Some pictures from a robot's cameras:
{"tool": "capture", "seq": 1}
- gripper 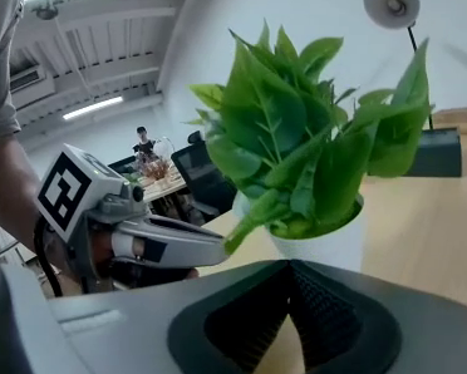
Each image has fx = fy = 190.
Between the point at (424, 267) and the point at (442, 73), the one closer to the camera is the point at (424, 267).
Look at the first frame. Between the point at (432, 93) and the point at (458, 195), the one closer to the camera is the point at (458, 195).
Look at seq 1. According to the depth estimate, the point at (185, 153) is 122.3 cm from the camera.
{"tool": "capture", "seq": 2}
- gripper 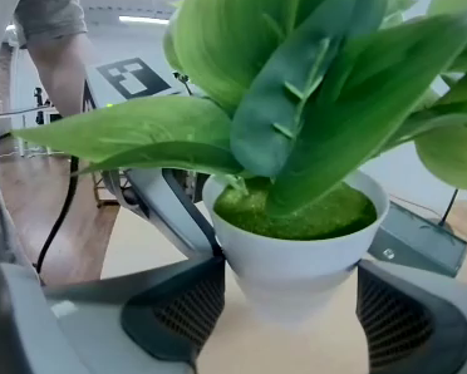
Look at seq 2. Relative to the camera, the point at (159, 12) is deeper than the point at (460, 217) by 329.1 cm.
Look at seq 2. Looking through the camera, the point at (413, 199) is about 54.6 cm away.
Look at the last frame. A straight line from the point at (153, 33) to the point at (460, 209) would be 559.9 cm long.
